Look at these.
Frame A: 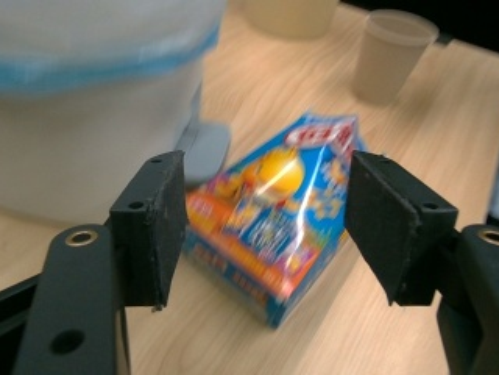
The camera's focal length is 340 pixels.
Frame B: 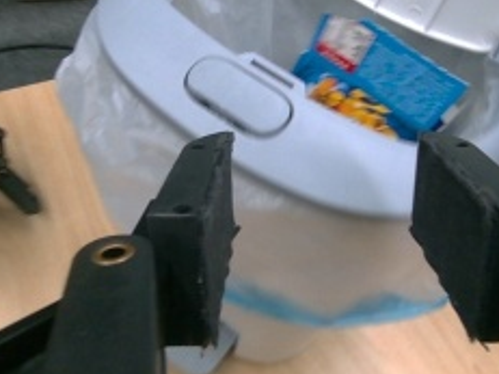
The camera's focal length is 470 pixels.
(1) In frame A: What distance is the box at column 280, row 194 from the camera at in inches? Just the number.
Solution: 8.4
